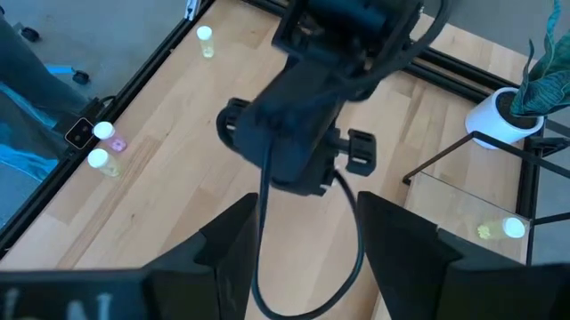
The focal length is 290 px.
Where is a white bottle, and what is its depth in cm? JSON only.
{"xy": [205, 30], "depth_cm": 52.1}
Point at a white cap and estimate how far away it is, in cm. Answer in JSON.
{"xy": [103, 130], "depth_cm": 43.1}
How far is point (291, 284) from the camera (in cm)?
43.3
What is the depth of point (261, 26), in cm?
62.2
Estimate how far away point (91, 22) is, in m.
1.531
